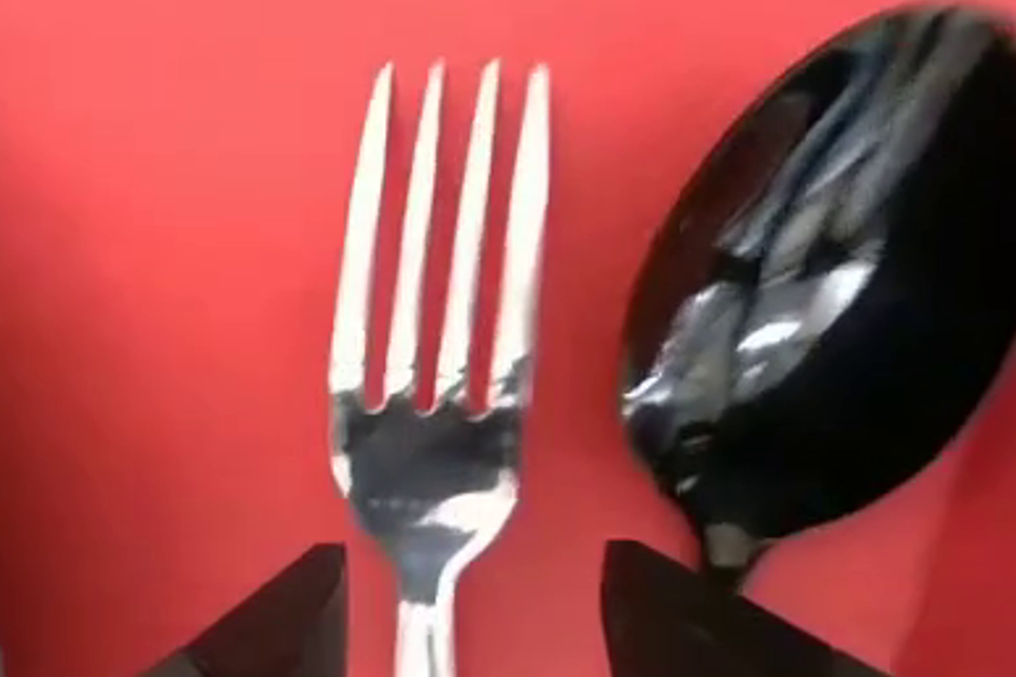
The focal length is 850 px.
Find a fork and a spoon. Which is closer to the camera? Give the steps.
Fork: at (423, 463), depth ~ 11.5 cm
Spoon: at (838, 284), depth ~ 8.2 cm
Depths: 8.2 < 11.5
Answer: spoon
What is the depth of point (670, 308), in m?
0.092
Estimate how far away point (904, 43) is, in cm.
7.6
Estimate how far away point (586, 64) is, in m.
0.103
